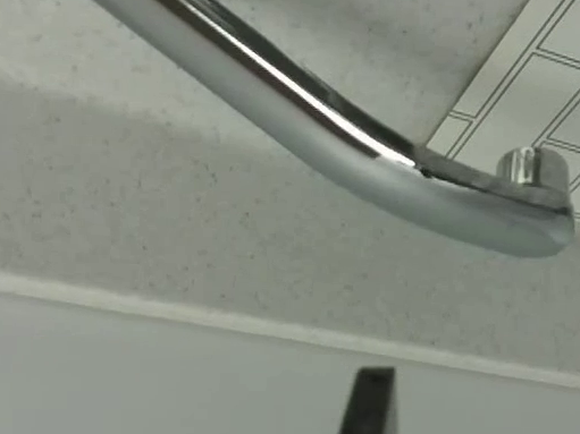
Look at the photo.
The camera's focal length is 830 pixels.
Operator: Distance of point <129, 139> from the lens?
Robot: In camera coordinates, point <129, 139> has a depth of 40.2 centimetres.
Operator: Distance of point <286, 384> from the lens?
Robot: In camera coordinates, point <286, 384> has a depth of 37.6 centimetres.
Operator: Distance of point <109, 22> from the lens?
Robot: In camera coordinates, point <109, 22> has a depth of 37.2 centimetres.
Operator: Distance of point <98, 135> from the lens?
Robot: In camera coordinates, point <98, 135> has a depth of 39.8 centimetres.
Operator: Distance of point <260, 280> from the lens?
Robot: In camera coordinates, point <260, 280> has a depth of 38.4 centimetres.
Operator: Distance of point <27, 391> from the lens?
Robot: In camera coordinates, point <27, 391> has a depth of 34.4 centimetres.
